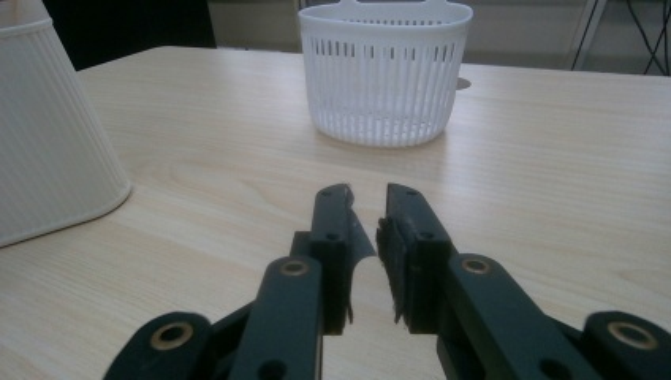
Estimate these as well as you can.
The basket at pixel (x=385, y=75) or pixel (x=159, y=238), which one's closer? pixel (x=159, y=238)
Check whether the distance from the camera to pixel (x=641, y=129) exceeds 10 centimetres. yep
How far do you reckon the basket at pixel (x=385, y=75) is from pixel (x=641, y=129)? about 24.4 centimetres
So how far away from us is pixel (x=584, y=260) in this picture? about 18.5 centimetres
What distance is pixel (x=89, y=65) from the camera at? about 127.2 centimetres
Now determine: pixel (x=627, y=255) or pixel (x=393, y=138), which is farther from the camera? pixel (x=393, y=138)
